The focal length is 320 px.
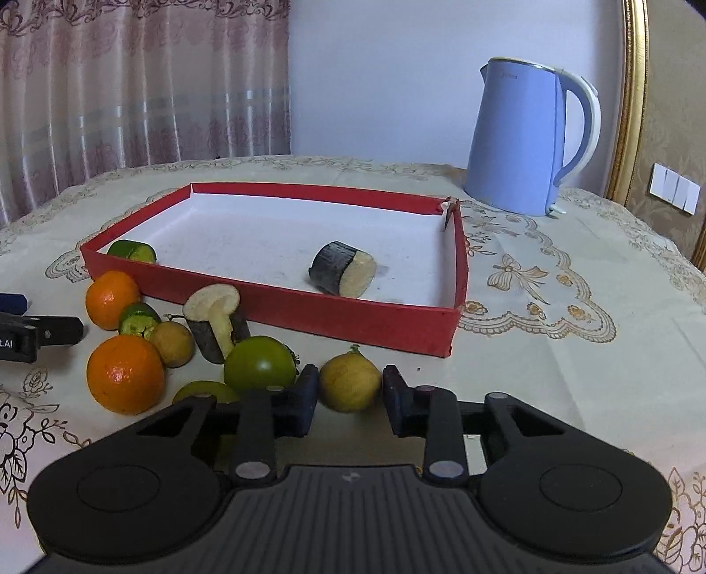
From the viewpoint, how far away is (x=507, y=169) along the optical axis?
0.409m

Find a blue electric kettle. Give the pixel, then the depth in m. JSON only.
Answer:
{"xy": [524, 137], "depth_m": 0.377}

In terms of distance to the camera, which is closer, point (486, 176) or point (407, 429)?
point (407, 429)

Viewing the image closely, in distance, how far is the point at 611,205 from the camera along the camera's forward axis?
0.567 meters

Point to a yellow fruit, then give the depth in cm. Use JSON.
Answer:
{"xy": [350, 383], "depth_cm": 13.3}

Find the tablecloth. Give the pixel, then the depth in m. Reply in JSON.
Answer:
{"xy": [573, 318], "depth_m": 0.223}

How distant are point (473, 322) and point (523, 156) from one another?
0.316 m

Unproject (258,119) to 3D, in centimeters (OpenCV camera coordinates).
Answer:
(-38.0, -72.2, 120.2)

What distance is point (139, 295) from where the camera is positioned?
0.208 meters

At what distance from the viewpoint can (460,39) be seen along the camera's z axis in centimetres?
78.5

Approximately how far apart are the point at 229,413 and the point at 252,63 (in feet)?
4.569

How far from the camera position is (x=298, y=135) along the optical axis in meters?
1.290

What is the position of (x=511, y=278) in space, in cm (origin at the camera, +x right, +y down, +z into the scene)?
(14.2, -1.3, 26.6)

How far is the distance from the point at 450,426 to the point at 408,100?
3.865 ft

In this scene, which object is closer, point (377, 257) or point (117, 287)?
point (117, 287)

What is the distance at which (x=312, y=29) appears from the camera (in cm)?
99.8

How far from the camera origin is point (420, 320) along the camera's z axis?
0.571ft

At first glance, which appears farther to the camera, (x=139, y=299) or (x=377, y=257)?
(x=377, y=257)

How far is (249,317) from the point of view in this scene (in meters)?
0.205

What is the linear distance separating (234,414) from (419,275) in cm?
20.3
